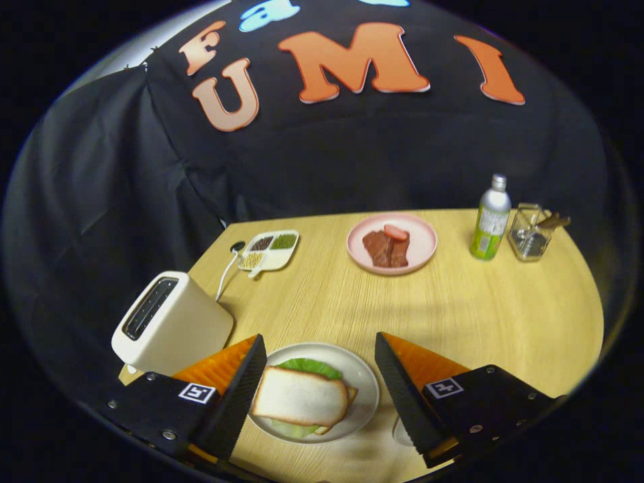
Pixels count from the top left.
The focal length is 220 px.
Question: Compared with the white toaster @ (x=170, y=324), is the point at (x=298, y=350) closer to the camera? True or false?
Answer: false

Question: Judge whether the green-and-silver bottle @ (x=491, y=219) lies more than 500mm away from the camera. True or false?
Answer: false

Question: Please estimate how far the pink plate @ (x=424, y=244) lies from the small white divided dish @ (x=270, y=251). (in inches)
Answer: 15.4in

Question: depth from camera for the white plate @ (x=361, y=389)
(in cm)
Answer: 23.9cm

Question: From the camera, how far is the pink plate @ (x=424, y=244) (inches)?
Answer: 18.6in

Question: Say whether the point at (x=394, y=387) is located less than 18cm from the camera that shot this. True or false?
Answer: true

